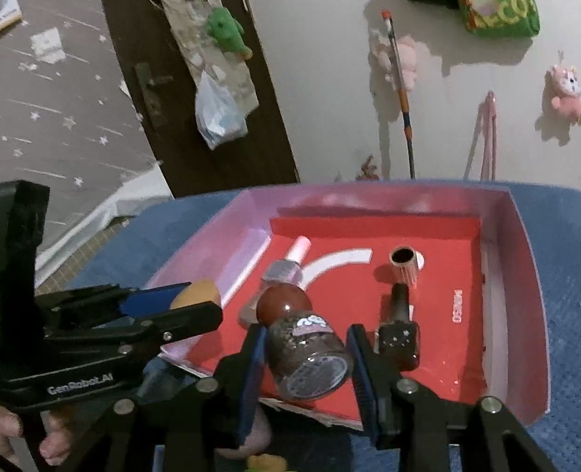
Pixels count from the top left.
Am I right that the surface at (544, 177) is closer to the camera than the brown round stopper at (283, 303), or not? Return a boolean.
False
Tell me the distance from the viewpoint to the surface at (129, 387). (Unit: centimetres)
9.8 centimetres.
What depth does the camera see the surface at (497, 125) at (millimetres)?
945 millimetres.
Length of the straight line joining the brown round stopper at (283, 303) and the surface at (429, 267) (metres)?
0.193 metres.
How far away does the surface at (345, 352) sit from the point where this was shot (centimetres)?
10.0 centimetres.
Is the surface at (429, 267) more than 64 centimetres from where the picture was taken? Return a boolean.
False
